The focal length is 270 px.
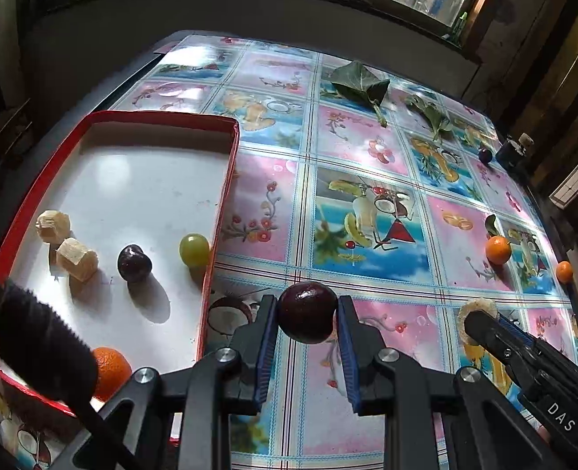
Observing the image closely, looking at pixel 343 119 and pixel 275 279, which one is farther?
pixel 343 119

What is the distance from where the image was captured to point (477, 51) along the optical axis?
93.6 centimetres

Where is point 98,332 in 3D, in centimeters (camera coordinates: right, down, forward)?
(-14.2, 7.2, 15.8)

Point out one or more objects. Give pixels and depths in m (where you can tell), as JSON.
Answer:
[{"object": "grape", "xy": [194, 249], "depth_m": 0.195}, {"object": "orange", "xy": [498, 250], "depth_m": 0.261}, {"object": "worktop", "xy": [368, 181], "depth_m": 0.306}, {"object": "table", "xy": [399, 181], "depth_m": 0.319}, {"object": "dark plum", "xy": [307, 312], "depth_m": 0.109}, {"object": "red tray", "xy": [221, 199]}]

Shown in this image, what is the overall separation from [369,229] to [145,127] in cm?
27.7

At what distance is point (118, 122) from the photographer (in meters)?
0.264

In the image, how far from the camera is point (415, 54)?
40.93 inches

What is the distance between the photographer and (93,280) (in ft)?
0.584

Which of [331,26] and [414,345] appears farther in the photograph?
[331,26]

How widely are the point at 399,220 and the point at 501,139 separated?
1.721 ft

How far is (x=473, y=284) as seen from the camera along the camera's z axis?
0.824ft

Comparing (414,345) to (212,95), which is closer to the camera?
(414,345)

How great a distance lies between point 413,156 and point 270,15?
1.089 meters

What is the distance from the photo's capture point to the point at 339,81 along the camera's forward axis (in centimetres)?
44.8

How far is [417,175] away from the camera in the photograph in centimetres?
33.6

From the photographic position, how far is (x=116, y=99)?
1.063 ft

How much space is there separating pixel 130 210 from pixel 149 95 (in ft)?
0.755

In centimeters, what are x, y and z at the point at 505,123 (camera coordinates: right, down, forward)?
(120.7, -63.4, 108.5)
